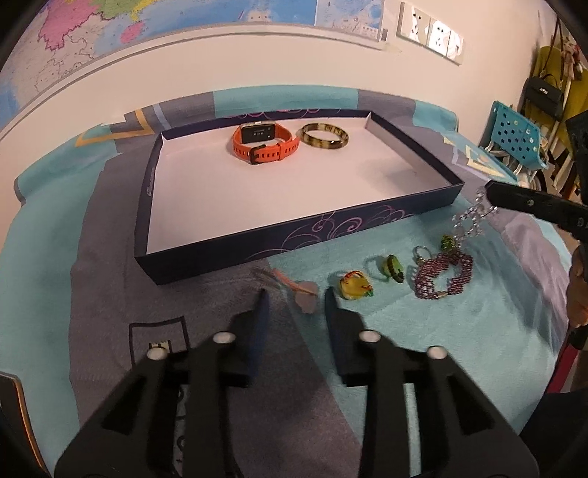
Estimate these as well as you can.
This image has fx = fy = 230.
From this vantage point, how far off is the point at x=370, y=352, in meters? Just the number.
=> 0.070
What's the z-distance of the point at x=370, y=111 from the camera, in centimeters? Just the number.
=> 29.4
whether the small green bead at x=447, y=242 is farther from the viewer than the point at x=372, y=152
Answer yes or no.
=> No.
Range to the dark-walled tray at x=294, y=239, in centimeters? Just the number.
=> 14.6
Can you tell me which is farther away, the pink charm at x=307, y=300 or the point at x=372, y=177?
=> point at x=372, y=177
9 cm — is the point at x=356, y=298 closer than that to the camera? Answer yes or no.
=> No.
